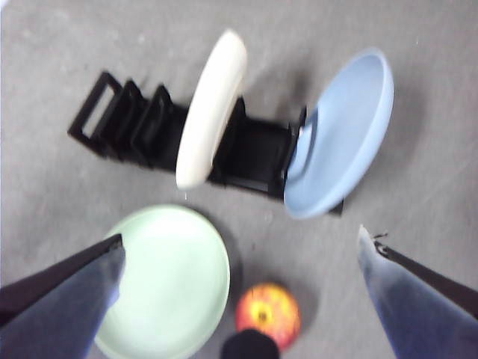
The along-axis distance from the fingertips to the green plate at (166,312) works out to 23cm.
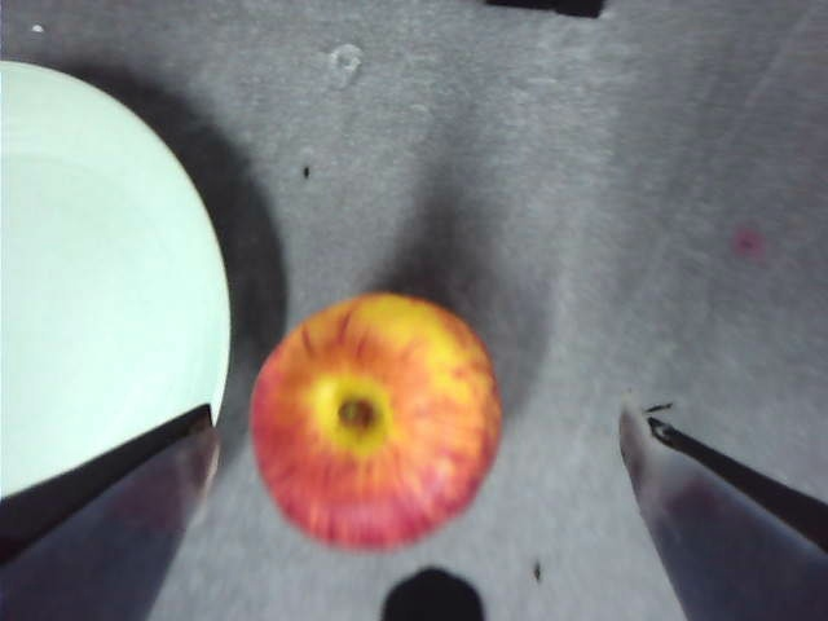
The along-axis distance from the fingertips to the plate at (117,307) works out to 9cm.
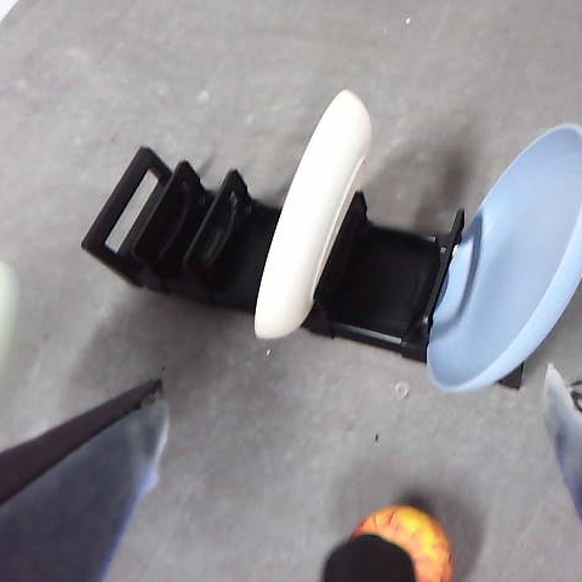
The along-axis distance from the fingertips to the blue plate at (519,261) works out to 27cm.
